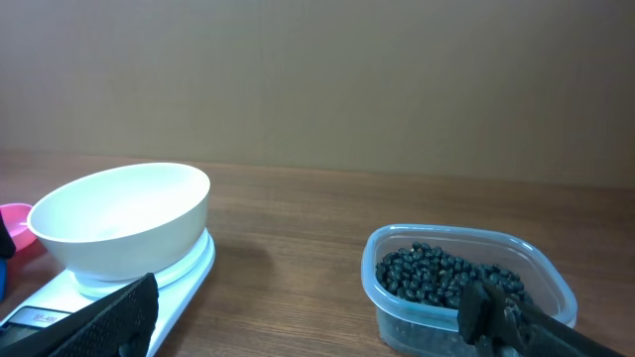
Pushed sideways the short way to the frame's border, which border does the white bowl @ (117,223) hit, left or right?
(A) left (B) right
A
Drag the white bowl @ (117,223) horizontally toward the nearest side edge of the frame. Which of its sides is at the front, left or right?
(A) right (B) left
B
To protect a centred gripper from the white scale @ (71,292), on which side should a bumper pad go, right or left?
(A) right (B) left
B
